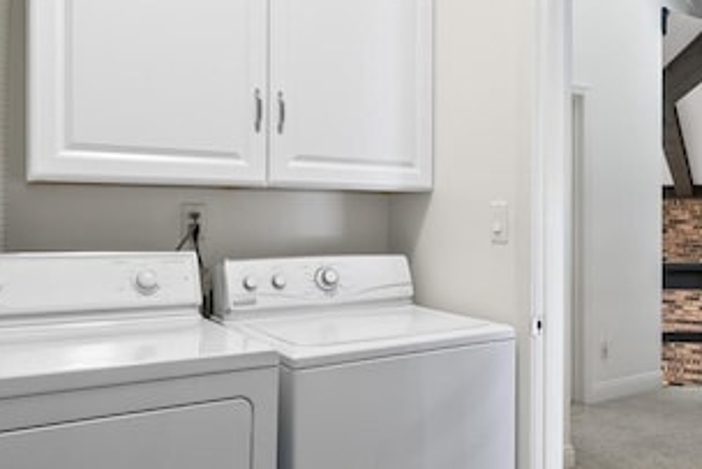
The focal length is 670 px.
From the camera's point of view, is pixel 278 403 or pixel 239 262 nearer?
pixel 278 403

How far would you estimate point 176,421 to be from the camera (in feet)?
4.77

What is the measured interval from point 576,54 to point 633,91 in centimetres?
75

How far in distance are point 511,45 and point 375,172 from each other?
1.95ft

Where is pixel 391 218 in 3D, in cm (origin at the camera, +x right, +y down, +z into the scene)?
(17, -6, 259)

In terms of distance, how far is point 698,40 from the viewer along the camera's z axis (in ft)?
18.6

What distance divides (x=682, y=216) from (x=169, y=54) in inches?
253

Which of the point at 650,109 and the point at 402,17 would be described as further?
the point at 650,109

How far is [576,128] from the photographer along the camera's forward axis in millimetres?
4225

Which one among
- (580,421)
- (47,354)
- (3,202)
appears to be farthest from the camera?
(580,421)

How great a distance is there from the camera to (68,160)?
5.86 feet

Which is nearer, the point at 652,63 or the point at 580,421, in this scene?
the point at 580,421

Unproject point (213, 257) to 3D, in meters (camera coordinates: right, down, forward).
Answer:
(-0.44, 0.08, 2.27)

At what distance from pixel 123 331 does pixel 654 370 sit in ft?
13.3

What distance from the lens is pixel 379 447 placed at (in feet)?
5.52

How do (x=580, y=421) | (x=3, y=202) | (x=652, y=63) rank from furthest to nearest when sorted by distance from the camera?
(x=652, y=63)
(x=580, y=421)
(x=3, y=202)

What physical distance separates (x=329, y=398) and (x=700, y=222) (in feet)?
21.0

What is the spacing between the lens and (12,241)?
202cm

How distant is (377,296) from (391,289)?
2.4 inches

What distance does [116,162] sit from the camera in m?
1.84

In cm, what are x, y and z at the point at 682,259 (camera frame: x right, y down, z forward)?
(356, 27, 683)

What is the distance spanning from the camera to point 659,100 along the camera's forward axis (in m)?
4.80

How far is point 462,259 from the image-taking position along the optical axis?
7.18 feet
